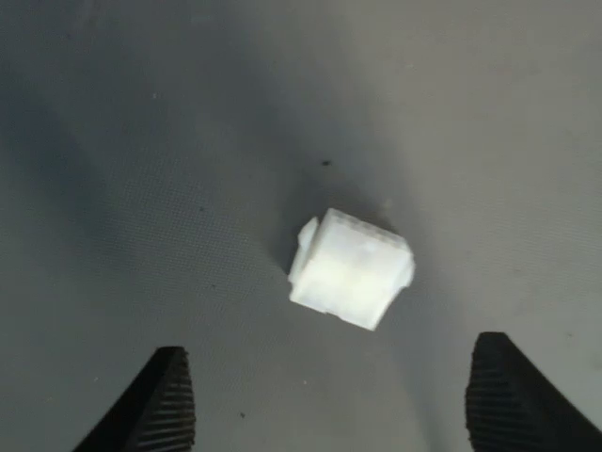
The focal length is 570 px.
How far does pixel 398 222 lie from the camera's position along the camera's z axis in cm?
15.9

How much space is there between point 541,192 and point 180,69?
0.101 meters

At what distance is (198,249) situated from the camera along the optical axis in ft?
0.520

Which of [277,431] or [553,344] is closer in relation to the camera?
[277,431]

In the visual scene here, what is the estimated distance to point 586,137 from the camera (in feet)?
0.499

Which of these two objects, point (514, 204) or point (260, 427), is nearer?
point (260, 427)

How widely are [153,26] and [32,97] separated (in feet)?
0.113

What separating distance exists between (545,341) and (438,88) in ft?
0.292

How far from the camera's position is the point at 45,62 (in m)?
0.135

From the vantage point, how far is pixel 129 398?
3.86 inches

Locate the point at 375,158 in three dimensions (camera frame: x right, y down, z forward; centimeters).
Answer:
(2.0, -1.8, 15.1)

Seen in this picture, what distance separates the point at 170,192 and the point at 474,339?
0.102 metres

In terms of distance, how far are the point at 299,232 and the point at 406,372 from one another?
0.200ft

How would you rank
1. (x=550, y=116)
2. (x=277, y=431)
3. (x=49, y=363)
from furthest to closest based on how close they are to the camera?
(x=49, y=363)
(x=550, y=116)
(x=277, y=431)

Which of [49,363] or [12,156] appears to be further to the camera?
[49,363]

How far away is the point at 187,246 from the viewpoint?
15.8cm

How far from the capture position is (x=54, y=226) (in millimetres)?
153

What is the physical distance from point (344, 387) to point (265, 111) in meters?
0.078

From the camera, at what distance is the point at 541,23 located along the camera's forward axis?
0.139 m

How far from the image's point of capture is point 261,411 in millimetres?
184

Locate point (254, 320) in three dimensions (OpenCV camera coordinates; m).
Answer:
(-0.014, 0.028, 0.170)

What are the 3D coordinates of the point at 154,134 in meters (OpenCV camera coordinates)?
(-0.037, -0.023, 0.144)

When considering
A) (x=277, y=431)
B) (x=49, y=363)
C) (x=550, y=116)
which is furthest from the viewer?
(x=49, y=363)
